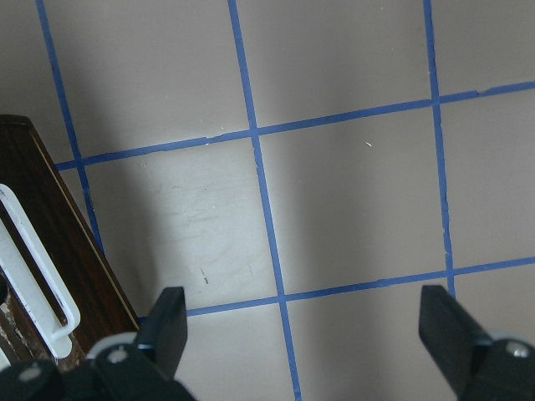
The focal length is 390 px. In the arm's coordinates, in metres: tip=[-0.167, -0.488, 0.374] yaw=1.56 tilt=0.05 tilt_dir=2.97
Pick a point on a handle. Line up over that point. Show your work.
Handle: pixel (54, 333)
Where the gripper would land: (286, 186)
Gap right in the picture ≈ -0.232 m
Gap up in the picture ≈ -0.125 m
Picture right, in the arm's axes = (cos(yaw), sin(yaw)) = (cos(1.56), sin(1.56)) = (0.011, 1.000)
Picture up, in the arm's axes = (-sin(yaw), cos(yaw)) = (-1.000, 0.011)
Move = gap right * picture right + gap up * picture up = -0.232 * (0.011, 1.000) + (-0.125) * (-1.000, 0.011) = (0.122, -0.233) m
New position = tip + move = (-0.167, -0.488) + (0.122, -0.233) = (-0.045, -0.721) m
Length of the move = sqrt(0.122^2 + (-0.233)^2) = 0.263 m
Lined up to begin with (within 0.02 m)? 0.263 >= 0.02, so no
